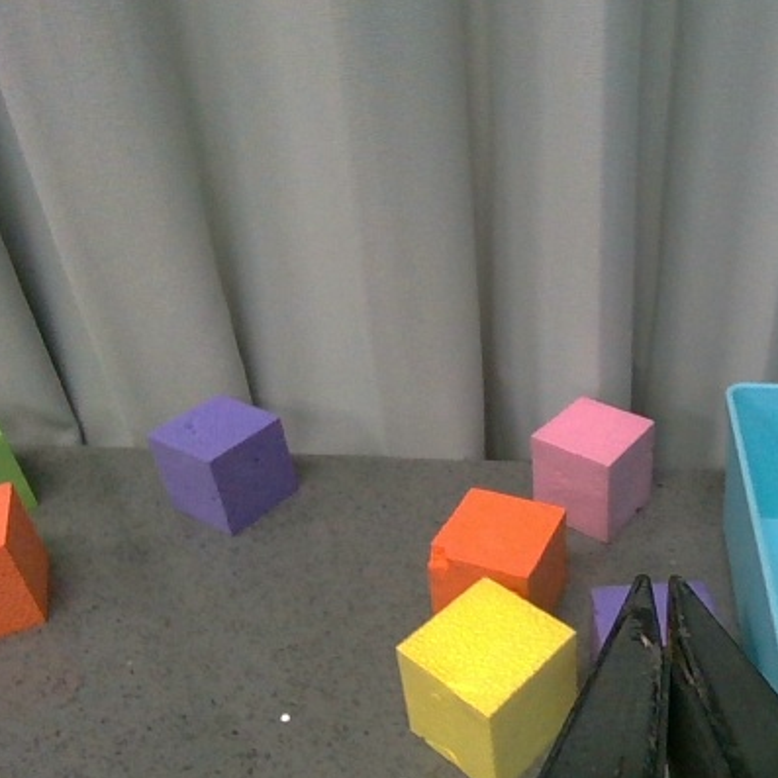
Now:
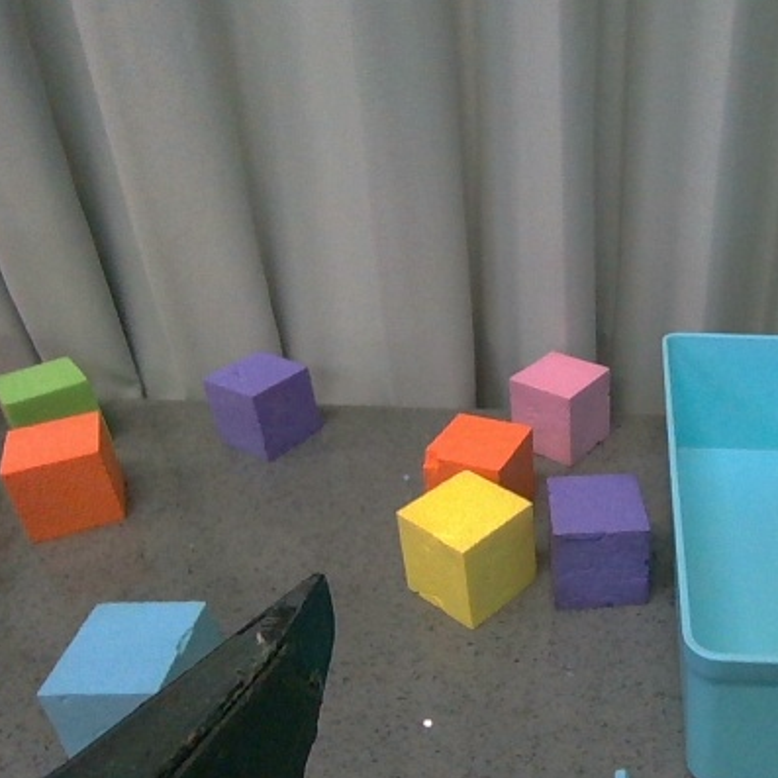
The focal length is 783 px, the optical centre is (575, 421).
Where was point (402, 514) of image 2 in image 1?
[404, 649]
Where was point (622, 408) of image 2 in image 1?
[664, 462]
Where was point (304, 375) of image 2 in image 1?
[275, 428]
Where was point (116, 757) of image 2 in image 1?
on the gripper
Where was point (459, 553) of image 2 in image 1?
[483, 715]
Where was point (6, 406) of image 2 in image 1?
out of view
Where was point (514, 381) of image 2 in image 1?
[537, 438]
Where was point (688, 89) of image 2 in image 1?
[759, 76]
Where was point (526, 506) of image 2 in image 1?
[567, 637]
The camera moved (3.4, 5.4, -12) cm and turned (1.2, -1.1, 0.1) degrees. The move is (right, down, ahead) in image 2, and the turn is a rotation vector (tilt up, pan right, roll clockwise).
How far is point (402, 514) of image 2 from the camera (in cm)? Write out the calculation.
In image 1: (404, 649)
Lens distortion: small
Without the rotation = (404, 649) rotated by (-1.2, 1.1, -0.1) degrees = (419, 666)
Shift in y = 666 - 514 = 152 px
Pixels from centre = 666 - 421 = 245 px
Depth = (focal length * move down - pixels from centre * move ahead) / shift = (783 * 5.4 - 245 * (-12)) / 152 = (4228.2 - (-2940)) / 152 = 7168.2 / 152 = 47.2 cm
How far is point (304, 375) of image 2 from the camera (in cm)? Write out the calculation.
In image 1: (275, 428)
Lens distortion: small
Without the rotation = (275, 428) rotated by (-1.2, 1.1, -0.1) degrees = (292, 445)
Shift in y = 445 - 375 = 70 px
Pixels from centre = 445 - 421 = 24 px
Depth = (focal length * move down - pixels from centre * move ahead) / shift = (783 * 5.4 - 24 * (-12)) / 70 = (4228.2 - (-288)) / 70 = 4516.2 / 70 = 64.5 cm
